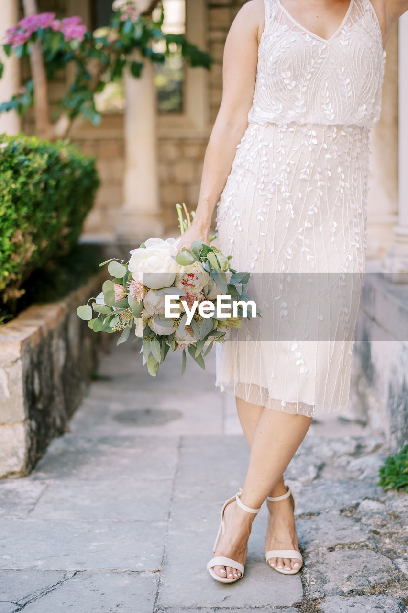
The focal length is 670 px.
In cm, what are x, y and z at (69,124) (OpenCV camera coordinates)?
(-111, -149, 550)

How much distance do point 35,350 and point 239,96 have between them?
1.61 m

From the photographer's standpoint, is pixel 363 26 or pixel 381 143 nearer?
pixel 363 26

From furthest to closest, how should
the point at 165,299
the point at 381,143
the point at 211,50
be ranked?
the point at 211,50, the point at 381,143, the point at 165,299

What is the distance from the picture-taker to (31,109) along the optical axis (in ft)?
28.3

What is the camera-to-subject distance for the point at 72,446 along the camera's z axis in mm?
3266

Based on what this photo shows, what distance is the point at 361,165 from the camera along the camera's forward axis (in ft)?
6.59

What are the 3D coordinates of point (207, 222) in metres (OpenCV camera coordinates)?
(0.01, -0.25, 2.03)

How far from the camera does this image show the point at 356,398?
3.80 meters

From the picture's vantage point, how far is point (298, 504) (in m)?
2.58

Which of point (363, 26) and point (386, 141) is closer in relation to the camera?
point (363, 26)

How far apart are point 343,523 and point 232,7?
7392 millimetres

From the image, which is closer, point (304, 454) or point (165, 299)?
point (165, 299)

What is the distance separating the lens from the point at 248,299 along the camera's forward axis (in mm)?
1860

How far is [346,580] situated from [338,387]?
587 millimetres

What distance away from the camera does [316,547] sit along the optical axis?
2.23 meters

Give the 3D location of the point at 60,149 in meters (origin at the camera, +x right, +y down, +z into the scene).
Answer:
(-0.84, -0.92, 3.94)

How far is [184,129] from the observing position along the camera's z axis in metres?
8.76

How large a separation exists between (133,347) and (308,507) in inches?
131

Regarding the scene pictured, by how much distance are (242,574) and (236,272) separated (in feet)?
2.99

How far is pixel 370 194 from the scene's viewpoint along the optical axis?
4.43 m

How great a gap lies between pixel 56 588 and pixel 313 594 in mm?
763

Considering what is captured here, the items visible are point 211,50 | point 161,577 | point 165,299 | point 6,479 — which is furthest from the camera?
point 211,50
